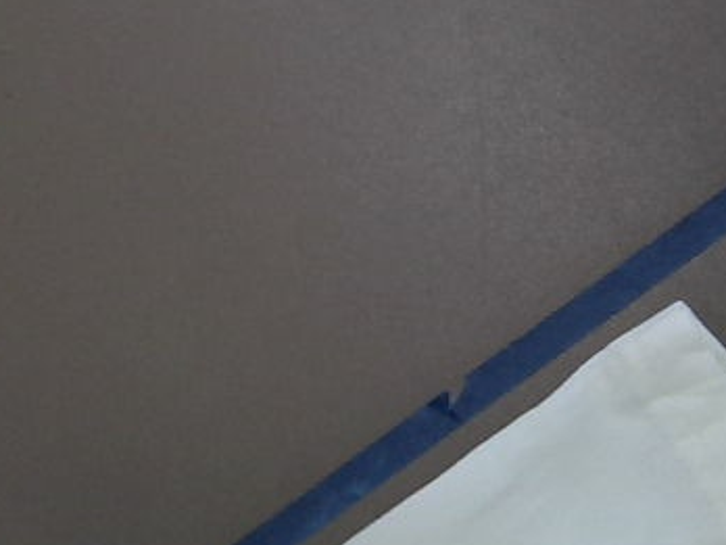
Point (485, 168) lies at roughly 26.0 cm from the camera.
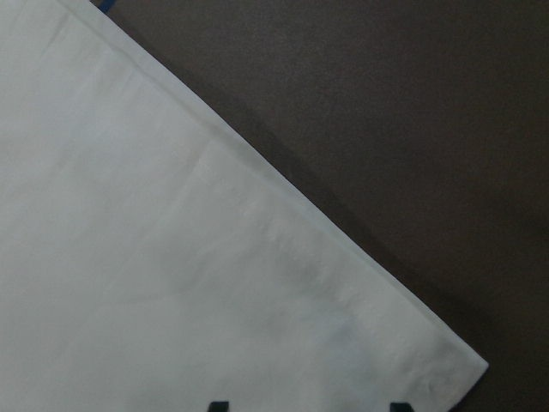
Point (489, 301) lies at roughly 15.6 cm from the camera.
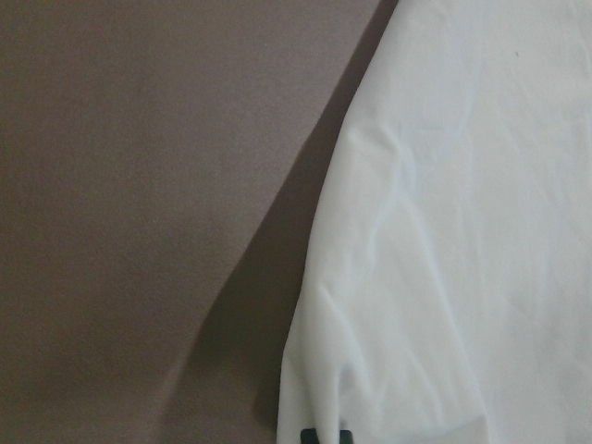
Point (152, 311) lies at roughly 14.6 cm from the camera.
